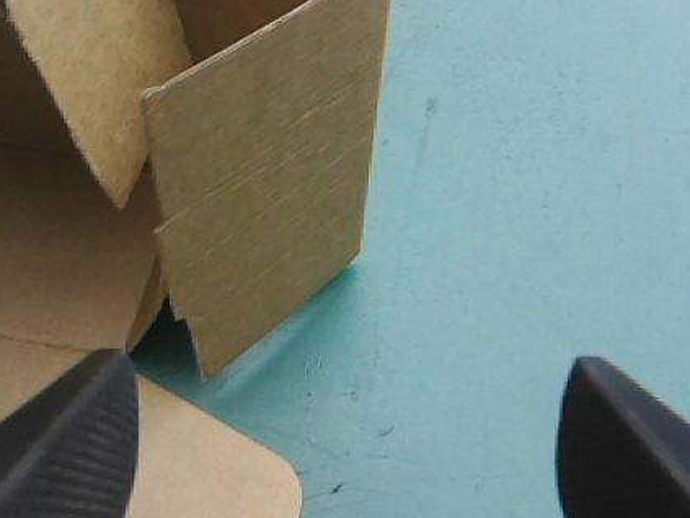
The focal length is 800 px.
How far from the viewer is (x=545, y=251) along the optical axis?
1.374ft

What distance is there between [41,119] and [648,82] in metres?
0.34

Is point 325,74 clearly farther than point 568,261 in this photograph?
No

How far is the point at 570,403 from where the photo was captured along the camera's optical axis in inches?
4.68

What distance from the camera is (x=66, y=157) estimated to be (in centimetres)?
42.7

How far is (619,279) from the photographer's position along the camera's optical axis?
414mm

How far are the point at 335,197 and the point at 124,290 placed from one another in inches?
4.88

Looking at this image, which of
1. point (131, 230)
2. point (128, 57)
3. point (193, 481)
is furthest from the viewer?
point (131, 230)

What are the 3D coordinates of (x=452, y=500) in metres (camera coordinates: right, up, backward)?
(0.047, -0.106, -0.365)

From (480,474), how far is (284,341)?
0.11 metres

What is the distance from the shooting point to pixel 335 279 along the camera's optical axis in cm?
40.7

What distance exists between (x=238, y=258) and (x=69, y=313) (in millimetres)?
117

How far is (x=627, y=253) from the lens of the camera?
0.42 meters

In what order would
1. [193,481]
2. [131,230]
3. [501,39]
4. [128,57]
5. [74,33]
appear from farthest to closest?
[501,39]
[131,230]
[193,481]
[128,57]
[74,33]

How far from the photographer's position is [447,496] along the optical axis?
36.5 centimetres

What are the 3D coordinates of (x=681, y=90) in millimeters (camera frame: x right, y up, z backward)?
(196, 99, -468)

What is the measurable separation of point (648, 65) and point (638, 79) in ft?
0.04

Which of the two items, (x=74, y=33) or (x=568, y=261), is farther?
(x=568, y=261)

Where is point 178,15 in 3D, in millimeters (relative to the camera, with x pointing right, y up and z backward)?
(-73, 106, -345)

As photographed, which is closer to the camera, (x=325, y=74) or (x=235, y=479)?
(x=325, y=74)

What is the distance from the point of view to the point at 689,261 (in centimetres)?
42.1

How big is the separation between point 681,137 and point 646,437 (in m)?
0.40

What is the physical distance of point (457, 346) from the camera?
0.39 metres
